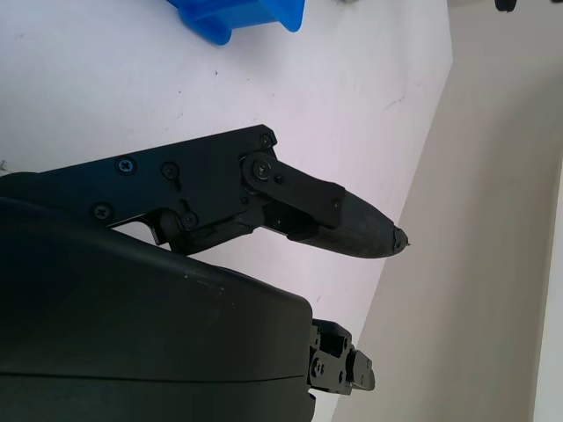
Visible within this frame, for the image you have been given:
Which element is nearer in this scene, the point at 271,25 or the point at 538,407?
the point at 271,25

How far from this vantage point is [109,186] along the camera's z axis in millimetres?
68

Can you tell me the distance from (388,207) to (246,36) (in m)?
0.41

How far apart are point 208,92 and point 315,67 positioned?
0.515 ft

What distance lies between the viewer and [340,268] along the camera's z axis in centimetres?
49.7

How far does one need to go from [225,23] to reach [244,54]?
0.145 ft

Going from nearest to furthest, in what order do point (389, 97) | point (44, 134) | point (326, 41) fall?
point (44, 134), point (326, 41), point (389, 97)

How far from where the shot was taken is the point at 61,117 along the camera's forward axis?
187 millimetres

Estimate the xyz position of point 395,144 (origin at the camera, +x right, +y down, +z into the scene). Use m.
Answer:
(0.184, -0.116, 0.596)

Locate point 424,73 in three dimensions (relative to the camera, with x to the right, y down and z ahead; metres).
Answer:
(0.263, -0.269, 0.667)

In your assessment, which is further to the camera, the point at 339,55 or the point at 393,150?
the point at 393,150

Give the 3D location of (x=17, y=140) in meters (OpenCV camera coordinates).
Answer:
(-0.138, -0.036, 0.173)

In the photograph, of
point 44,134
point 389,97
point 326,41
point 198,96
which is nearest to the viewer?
point 44,134

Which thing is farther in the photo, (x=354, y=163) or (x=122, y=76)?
(x=354, y=163)

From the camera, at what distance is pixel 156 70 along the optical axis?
0.23 metres

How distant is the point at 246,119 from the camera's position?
300mm

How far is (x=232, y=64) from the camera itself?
28.0 centimetres

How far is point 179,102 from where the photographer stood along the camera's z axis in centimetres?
24.5

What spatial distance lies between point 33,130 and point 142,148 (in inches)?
2.39

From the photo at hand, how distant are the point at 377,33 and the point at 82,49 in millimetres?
415

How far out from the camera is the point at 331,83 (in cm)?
40.4

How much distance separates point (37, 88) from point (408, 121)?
583 mm

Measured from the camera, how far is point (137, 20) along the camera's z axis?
0.21 m
